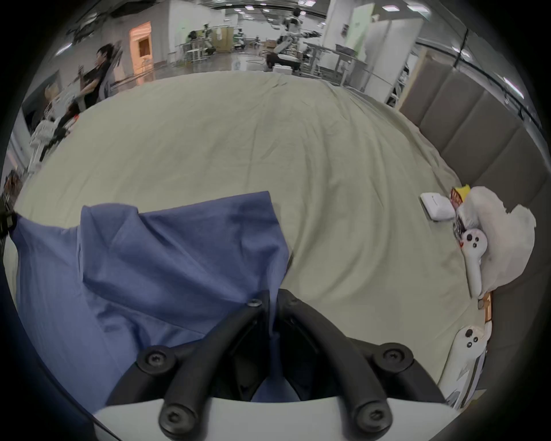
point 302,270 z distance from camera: 11.5 centimetres
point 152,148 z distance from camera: 15.8 centimetres
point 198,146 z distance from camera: 16.6 centimetres
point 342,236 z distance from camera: 13.4 centimetres
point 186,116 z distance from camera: 20.1 centimetres
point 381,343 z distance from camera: 9.1 centimetres
